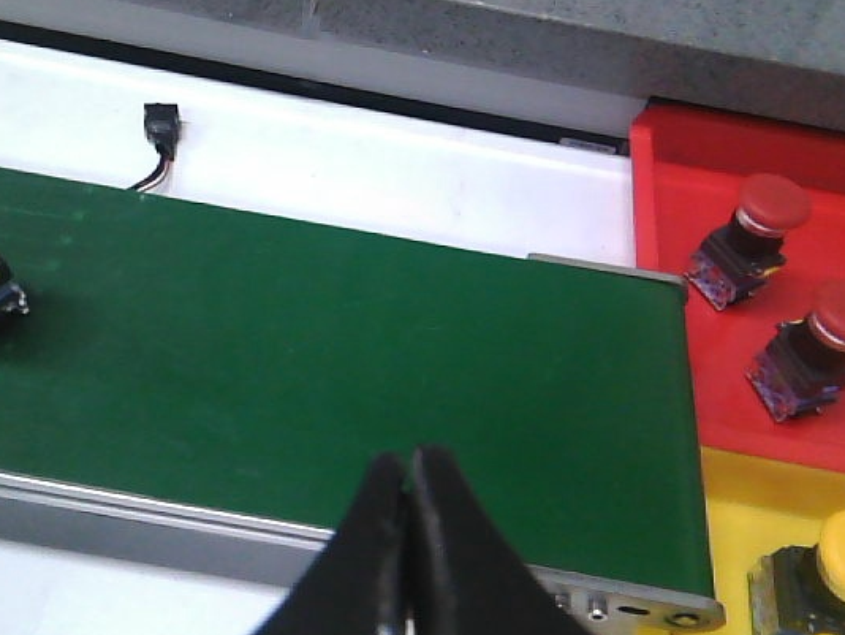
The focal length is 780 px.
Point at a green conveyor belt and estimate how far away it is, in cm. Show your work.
Location: (211, 357)
Edges: (21, 321), (695, 440)
Size in the image = sqrt((695 - 21)**2 + (440 - 321)**2) = 684 px
Real size ~ 28.5 cm
Depth = focal length * real size / size in the image = 780 * 28.5 / 684 = 32.5 cm
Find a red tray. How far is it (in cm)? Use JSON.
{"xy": [692, 157], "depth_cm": 52.5}
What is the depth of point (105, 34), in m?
0.53
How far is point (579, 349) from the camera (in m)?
0.35
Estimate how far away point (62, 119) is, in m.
0.50
